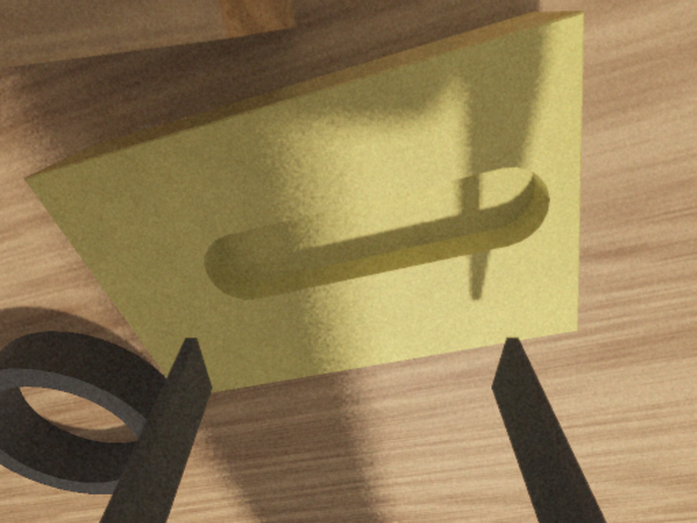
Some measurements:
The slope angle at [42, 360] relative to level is 90°.
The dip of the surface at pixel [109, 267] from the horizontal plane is 0°.
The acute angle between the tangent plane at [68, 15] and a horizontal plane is 0°.
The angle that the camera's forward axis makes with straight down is 32°.
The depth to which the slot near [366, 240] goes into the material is 1.2 cm.
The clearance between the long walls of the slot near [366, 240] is 2.5 cm.
